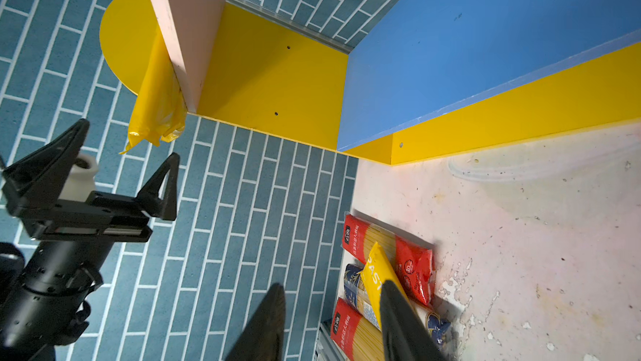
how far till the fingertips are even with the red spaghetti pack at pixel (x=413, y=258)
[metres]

0.227 metres

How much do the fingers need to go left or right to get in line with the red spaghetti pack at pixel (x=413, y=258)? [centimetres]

14.3 centimetres to the right

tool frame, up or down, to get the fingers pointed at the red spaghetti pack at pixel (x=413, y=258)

down

